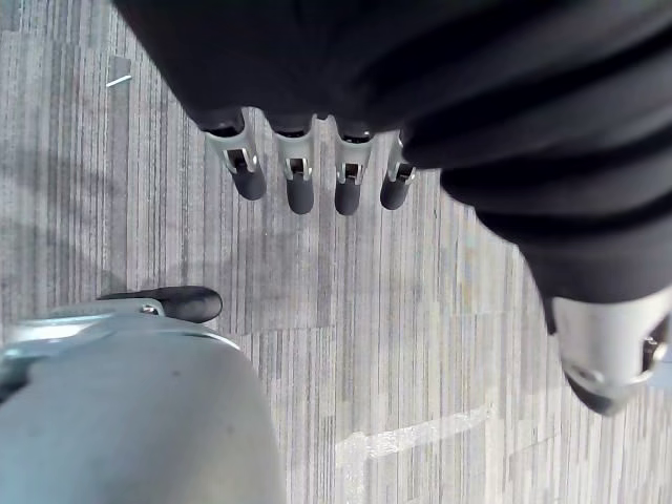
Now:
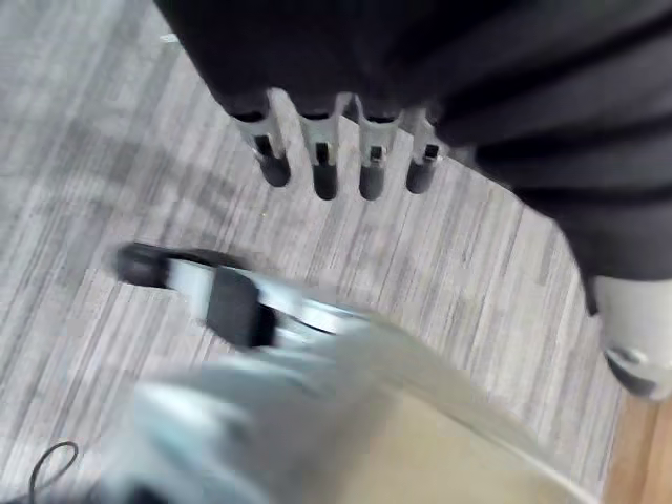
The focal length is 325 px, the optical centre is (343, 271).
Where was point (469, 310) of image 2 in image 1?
[460, 226]
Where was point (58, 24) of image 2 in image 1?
out of view
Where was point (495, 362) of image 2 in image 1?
[487, 261]
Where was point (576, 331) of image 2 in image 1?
hidden
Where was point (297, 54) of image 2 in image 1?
on the gripper
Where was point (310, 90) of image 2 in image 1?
on the gripper
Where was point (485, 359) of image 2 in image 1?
[479, 261]
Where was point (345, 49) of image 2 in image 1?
on the gripper
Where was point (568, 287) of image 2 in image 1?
hidden
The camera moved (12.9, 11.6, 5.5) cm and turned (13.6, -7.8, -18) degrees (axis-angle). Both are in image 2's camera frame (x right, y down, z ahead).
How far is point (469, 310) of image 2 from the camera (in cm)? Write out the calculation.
In image 1: (460, 226)
Lens distortion: small
Corrected for the turn = (460, 226) rotated by (-13.6, 7.8, 18) degrees = (510, 351)
Parallax in x = 510 - 469 = 41 px
Pixels from centre = 510 - 343 = 167 px
Depth = (focal length * move right - pixels from centre * move ahead) / parallax = (325 * 12.9 - 167 * 5.5) / 41 = (4192.5 - 918.5) / 41 = 3274 / 41 = 79.9 cm
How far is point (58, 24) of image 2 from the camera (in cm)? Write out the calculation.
In image 1: out of view, so can't triangulate
Estimated depth: about 53.2 cm
